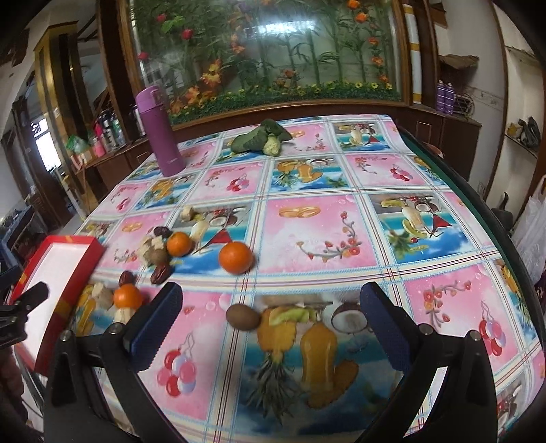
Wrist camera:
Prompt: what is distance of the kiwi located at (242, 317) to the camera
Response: 15.5 centimeters

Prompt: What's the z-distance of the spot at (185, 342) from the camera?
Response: 15.8 centimeters

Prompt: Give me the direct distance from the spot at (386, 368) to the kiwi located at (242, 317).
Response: 12.3 centimeters

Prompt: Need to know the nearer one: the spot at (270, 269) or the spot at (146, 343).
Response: the spot at (146, 343)

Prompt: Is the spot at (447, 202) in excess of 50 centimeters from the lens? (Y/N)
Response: N

